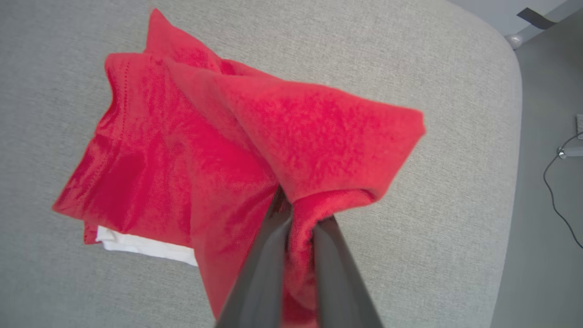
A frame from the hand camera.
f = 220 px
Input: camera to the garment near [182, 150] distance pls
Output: Depth: 6.6 inches.
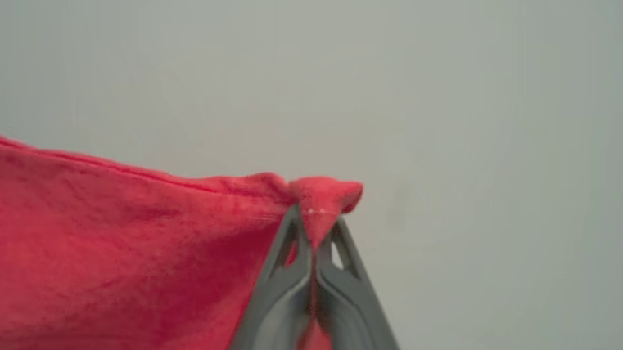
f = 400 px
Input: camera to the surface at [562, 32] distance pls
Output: Depth: 14.8 inches.
